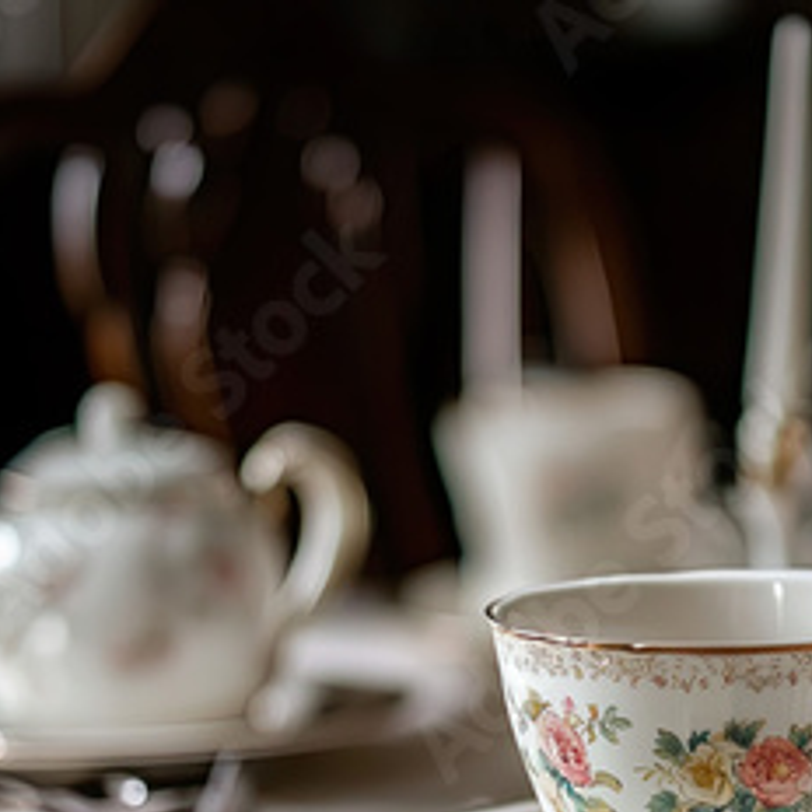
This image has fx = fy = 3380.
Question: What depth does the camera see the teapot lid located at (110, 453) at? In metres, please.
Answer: 1.014 metres.

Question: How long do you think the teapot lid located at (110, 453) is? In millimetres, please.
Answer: 63 millimetres.

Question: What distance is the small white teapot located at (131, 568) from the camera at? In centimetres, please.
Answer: 99.1 centimetres.

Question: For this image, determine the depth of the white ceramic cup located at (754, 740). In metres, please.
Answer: 0.713 metres.

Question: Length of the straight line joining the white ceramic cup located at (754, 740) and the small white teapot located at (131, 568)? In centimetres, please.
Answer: 33.1 centimetres.

